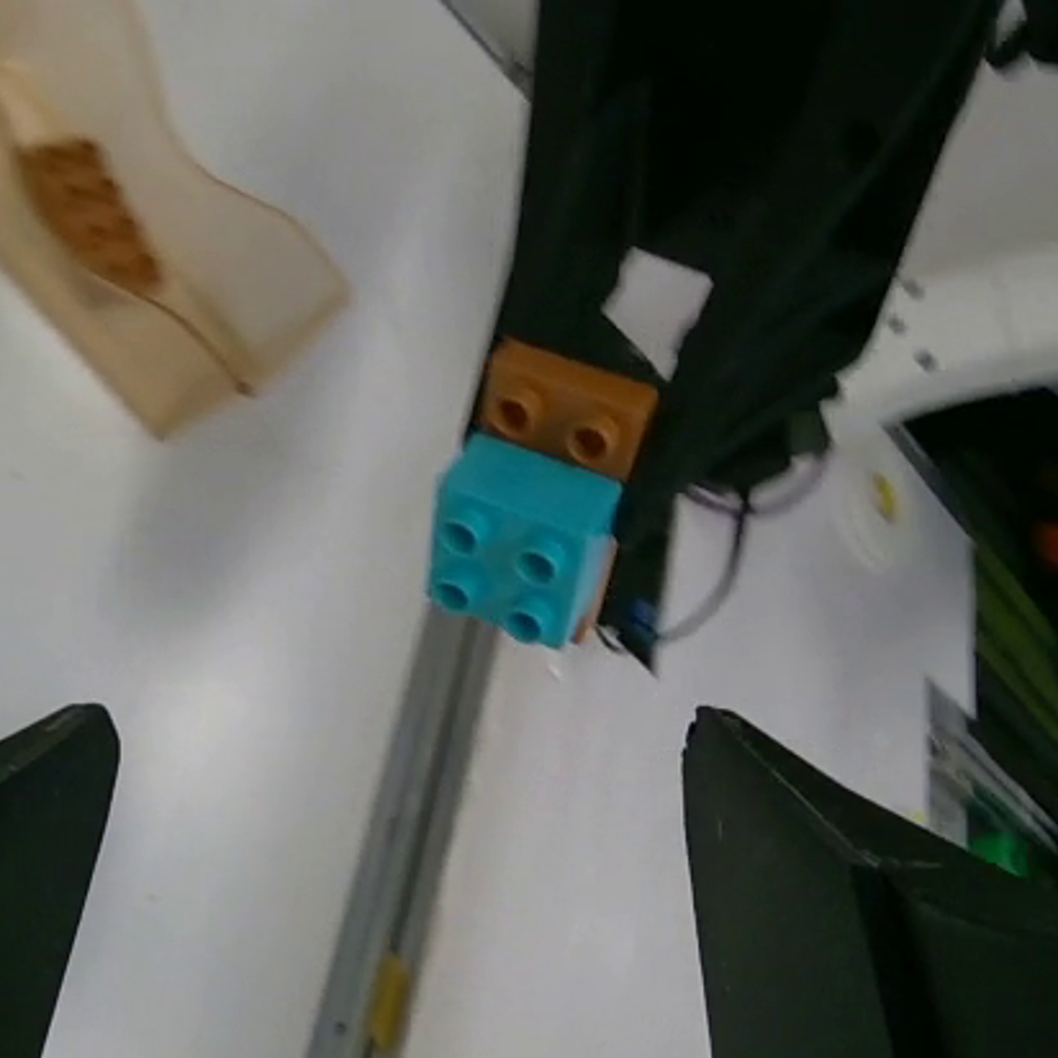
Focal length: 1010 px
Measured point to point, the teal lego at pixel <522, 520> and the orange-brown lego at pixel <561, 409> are 2.4 cm apart.
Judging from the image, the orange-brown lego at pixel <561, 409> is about 3.2 cm long.
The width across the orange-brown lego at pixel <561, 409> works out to 1.8 cm.
